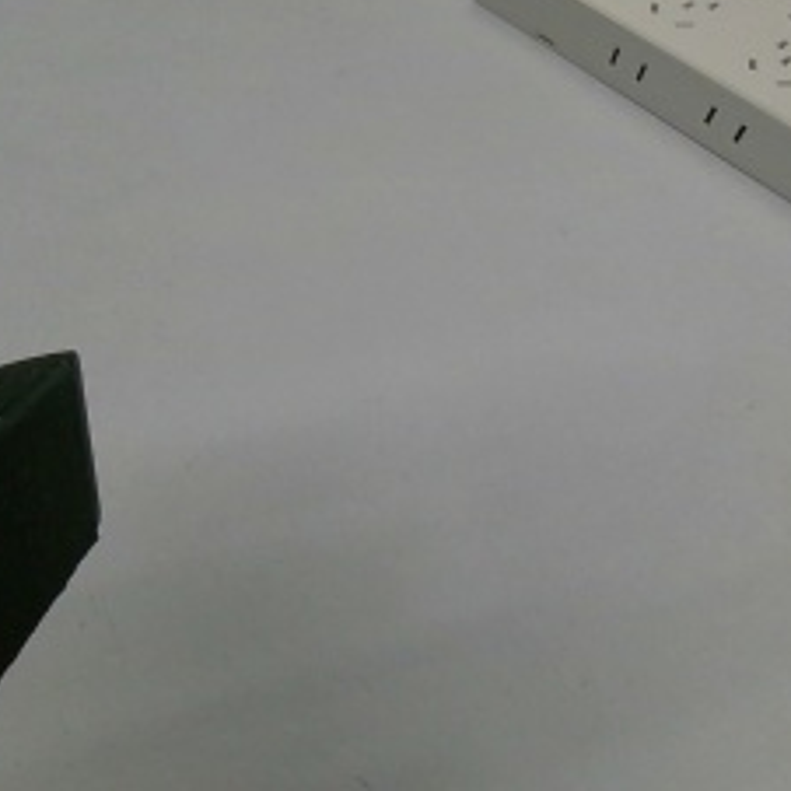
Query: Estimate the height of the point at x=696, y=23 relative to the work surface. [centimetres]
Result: 2.2 centimetres
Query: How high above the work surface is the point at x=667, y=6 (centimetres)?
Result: 2.2 centimetres
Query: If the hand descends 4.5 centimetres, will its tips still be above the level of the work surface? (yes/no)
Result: yes
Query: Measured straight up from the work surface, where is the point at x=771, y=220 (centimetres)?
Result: 0.0 centimetres
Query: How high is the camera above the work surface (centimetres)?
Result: 17.3 centimetres
